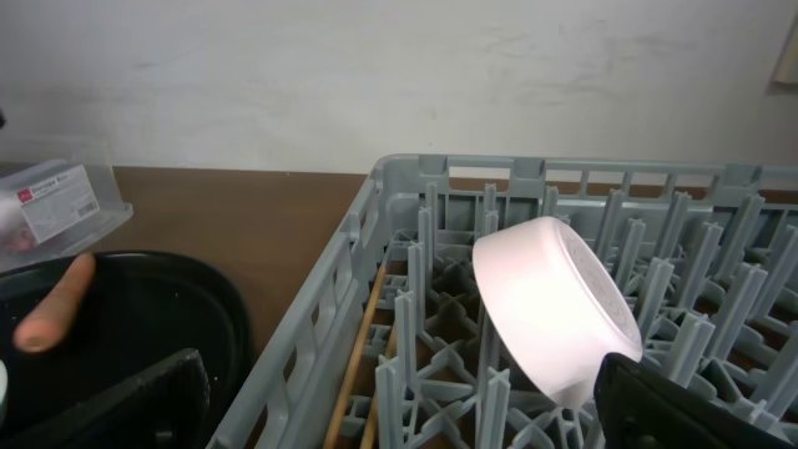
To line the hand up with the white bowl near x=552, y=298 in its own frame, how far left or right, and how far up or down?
right 8.2cm, then down 5.3cm
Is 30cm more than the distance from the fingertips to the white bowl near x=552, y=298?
yes
